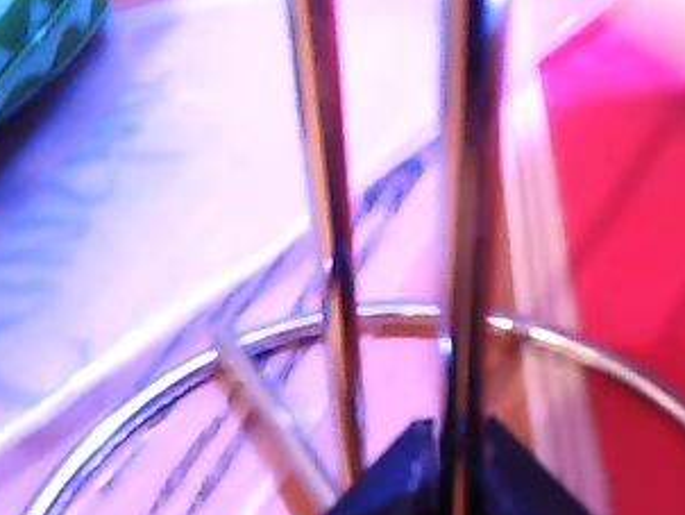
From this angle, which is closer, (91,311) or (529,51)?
(91,311)

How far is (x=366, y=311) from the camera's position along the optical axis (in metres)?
0.211

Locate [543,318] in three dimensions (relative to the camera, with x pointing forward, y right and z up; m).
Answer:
(0.209, 0.041, -0.013)

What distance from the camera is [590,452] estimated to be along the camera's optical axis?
0.187 meters

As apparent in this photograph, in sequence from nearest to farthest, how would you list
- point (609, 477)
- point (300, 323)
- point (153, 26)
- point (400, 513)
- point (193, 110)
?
point (400, 513), point (609, 477), point (300, 323), point (193, 110), point (153, 26)

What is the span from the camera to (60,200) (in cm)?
23.6

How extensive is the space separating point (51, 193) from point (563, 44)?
0.452ft

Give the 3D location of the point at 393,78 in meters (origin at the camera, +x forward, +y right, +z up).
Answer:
(0.265, 0.013, 0.047)

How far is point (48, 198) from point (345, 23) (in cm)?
9.6

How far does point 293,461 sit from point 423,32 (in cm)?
13.7

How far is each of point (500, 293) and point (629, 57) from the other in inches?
3.67

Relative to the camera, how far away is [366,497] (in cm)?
10.8

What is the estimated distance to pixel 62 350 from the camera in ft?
0.678

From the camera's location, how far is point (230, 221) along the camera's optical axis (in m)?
0.230

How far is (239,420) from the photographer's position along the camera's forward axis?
196mm

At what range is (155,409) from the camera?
19.8cm

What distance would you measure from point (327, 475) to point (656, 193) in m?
0.104

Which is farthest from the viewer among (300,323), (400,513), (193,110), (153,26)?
(153,26)

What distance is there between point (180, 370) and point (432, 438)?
0.298 ft

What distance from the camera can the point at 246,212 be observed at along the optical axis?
232 mm

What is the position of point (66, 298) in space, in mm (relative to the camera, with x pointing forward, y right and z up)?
(216, -56, -8)

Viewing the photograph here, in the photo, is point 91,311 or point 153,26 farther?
point 153,26

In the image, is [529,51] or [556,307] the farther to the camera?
[529,51]
